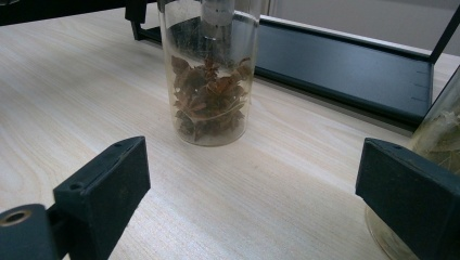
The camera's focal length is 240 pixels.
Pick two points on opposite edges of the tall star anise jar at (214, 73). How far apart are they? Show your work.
Actual size ≈ 6.0 cm
Edge pixels: (167, 73), (253, 73)
Apparent size = 253 − 167 = 86 px
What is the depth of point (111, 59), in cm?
30.9
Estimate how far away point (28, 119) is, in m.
0.20
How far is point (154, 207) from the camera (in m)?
0.14
